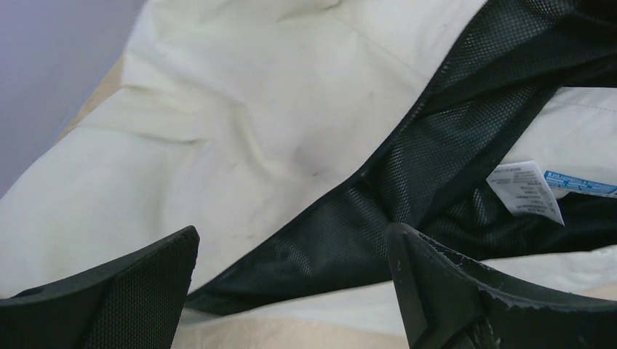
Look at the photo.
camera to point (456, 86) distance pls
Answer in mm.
233
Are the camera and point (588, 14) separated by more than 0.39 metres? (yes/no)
No
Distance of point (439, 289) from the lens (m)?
0.10
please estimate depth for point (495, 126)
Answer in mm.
231
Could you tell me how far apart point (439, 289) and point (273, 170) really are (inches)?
8
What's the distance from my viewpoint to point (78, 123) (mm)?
359
